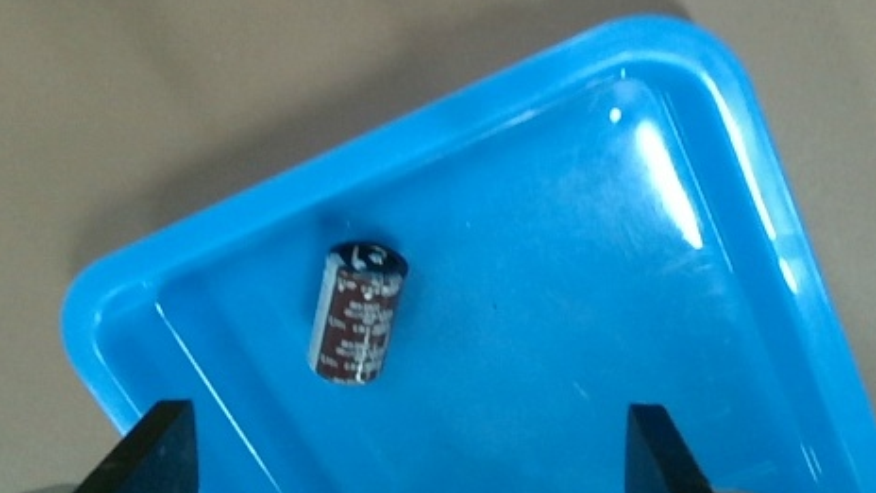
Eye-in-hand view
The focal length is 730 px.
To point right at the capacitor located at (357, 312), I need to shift 1.0 in to the left and 0.1 in up.
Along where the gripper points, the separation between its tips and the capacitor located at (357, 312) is 3.8 in.
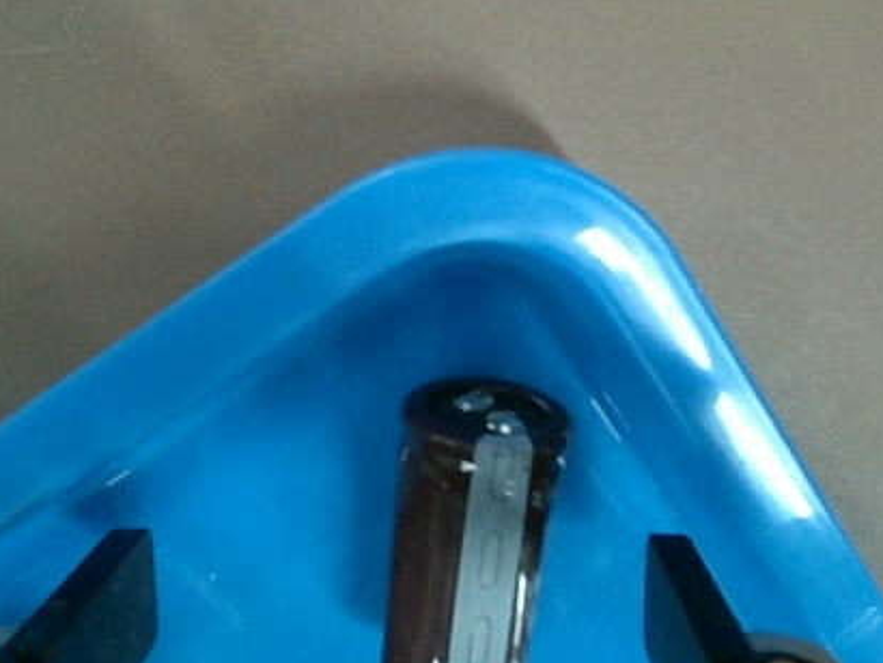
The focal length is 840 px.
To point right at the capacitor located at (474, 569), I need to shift 0.6 in to the right and 0.6 in up.
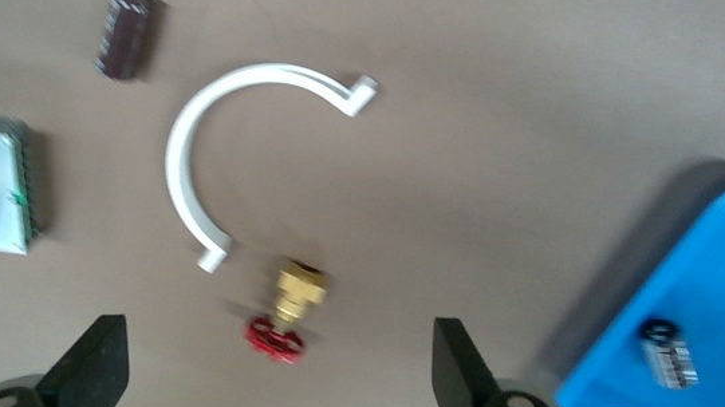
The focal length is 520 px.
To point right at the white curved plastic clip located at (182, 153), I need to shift 3.5 in to the left and 1.5 in up.
